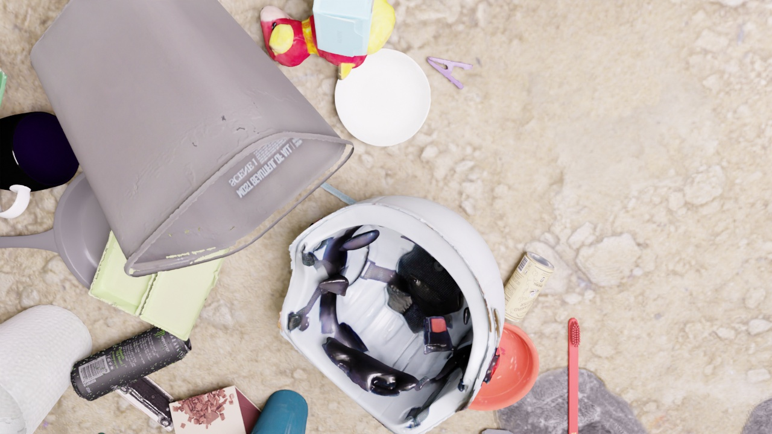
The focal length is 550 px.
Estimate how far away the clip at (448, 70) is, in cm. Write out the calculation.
Edge pixels: (426, 58), (462, 88)
Physical size ≈ 5.2 cm
Size in pixels = √((462 - 426)² + (88 - 58)²) = 47 px
Distance from the camera = focal length · physical size / size in pixels = 550 · 5.2 / 47 = 60.9 cm
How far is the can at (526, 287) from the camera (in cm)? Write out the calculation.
Edge pixels: (544, 257), (505, 319)
Physical size ≈ 8.8 cm
Size in pixels = √((544 - 505)² + (319 - 257)²) = 73 px
Distance from the camera = focal length · physical size / size in pixels = 550 · 8.8 / 73 = 66.3 cm
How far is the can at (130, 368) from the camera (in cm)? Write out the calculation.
Edge pixels: (75, 391), (189, 339)
Physical size ≈ 15.8 cm
Size in pixels = √((189 - 75)² + (391 - 339)²) = 125 px
Distance from the camera = focal length · physical size / size in pixels = 550 · 15.8 / 125 = 69.5 cm
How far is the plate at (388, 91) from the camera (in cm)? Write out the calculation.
Edge pixels: (383, 48), (383, 146)
Physical size ≈ 10.9 cm
Size in pixels = 146 - 48 = 98 px
Distance from the camera = focal length · physical size / size in pixels = 550 · 10.9 / 98 = 61.2 cm
